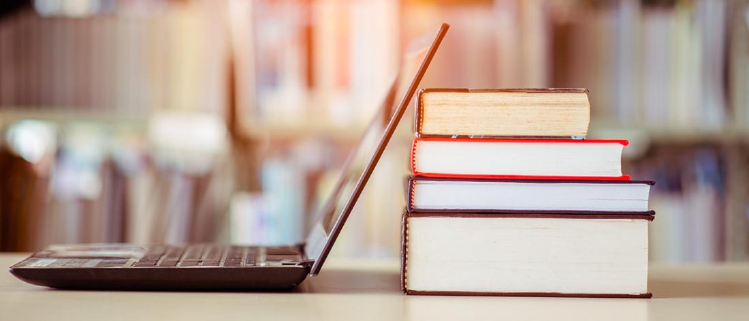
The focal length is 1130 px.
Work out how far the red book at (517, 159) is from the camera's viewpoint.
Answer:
approx. 0.85 m
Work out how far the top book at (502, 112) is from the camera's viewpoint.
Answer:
approx. 0.86 m
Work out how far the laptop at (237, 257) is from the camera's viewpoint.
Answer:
approx. 0.91 m
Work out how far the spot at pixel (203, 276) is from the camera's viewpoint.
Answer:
approx. 0.85 m
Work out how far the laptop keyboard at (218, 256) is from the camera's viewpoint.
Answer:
approx. 0.91 m
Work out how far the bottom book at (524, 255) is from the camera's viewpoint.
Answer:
approx. 0.85 m
